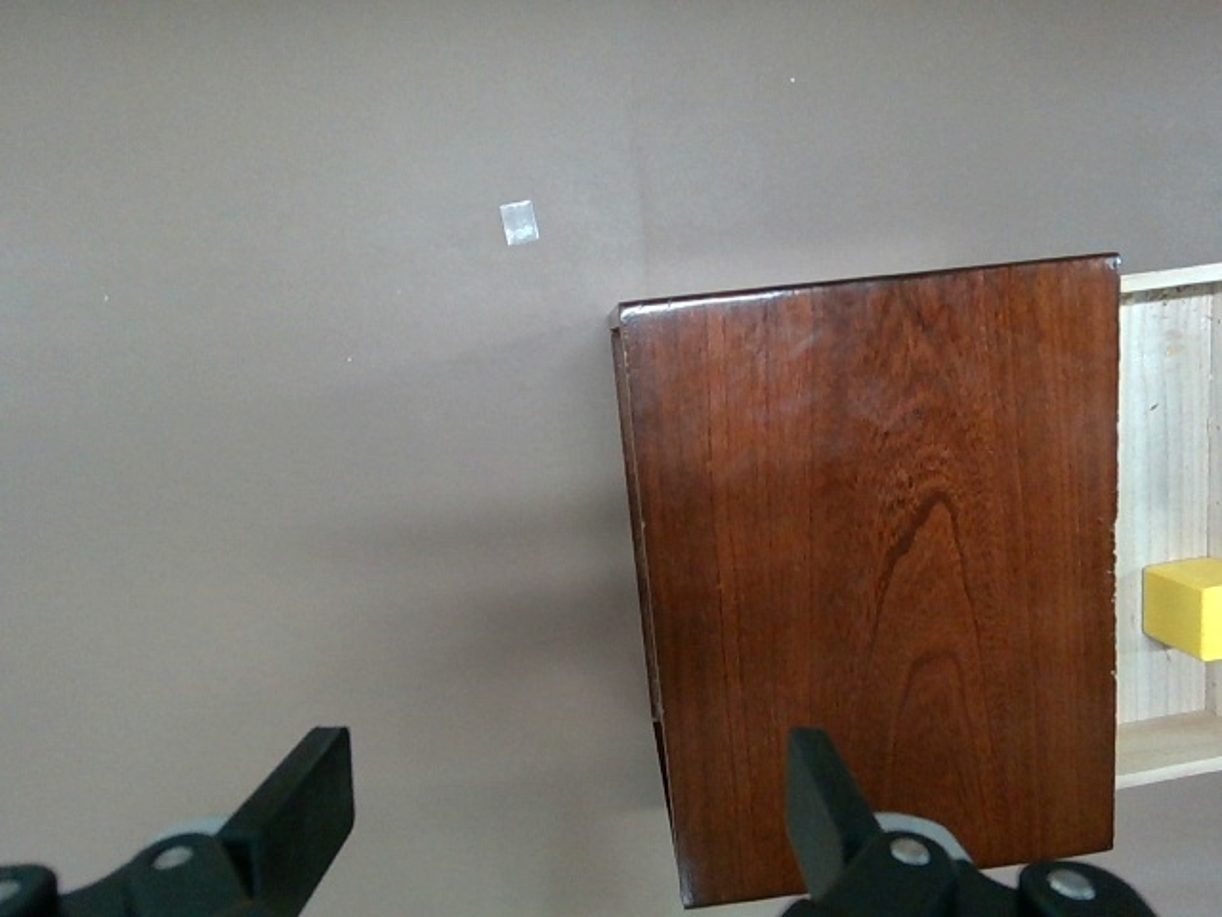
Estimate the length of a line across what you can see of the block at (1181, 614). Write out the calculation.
Actual size ~ 5.9 cm
Endpoints: (1181, 560), (1181, 650)
Size in the image = 650 - 560 = 90 px
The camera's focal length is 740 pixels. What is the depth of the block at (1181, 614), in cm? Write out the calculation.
Distance from the camera = focal length * actual size / size in the image = 740 * 5.9 / 90 = 48.5 cm
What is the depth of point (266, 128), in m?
0.532
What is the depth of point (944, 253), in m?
0.572
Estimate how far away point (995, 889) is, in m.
0.102
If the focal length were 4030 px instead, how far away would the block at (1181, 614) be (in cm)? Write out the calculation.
Distance from the camera = focal length * actual size / size in the image = 4030 * 5.9 / 90 = 264.2 cm
